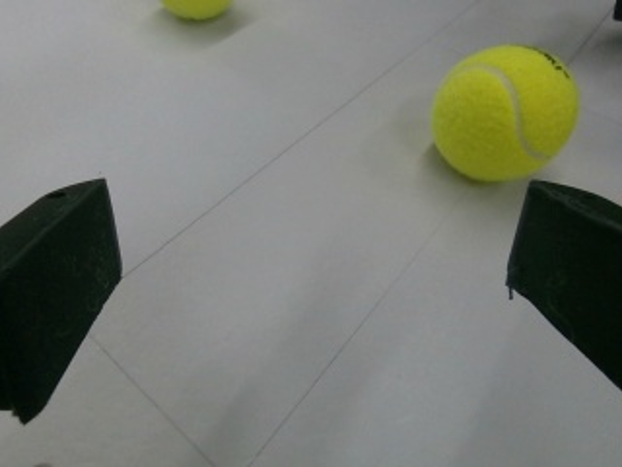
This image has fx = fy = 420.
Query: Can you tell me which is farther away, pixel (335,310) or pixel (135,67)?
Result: pixel (135,67)
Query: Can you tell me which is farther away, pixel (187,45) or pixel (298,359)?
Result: pixel (187,45)
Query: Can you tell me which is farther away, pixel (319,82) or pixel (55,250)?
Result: pixel (319,82)
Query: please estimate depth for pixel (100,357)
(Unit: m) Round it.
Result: 0.16 m
